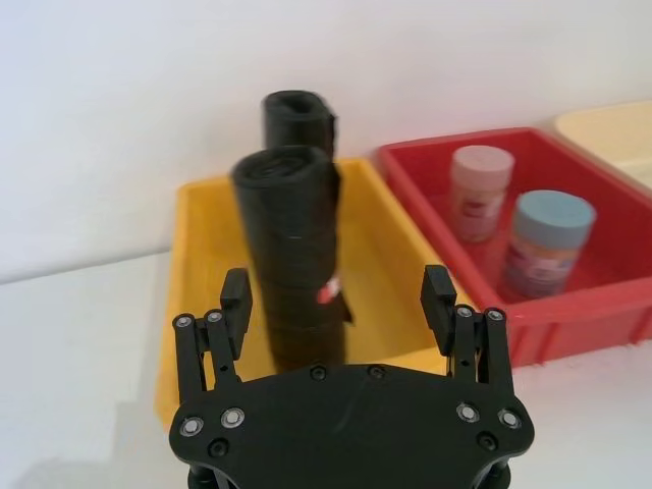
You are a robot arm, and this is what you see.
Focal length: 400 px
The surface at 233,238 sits three hundred ninety millimetres from the camera.
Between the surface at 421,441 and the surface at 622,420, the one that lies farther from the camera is the surface at 622,420.
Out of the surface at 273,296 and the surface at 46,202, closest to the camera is the surface at 273,296.
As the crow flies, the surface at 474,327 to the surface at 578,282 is two hundred sixty-two millimetres.
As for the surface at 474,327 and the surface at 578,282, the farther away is the surface at 578,282.
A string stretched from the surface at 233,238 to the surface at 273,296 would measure one hundred eighty-five millimetres.
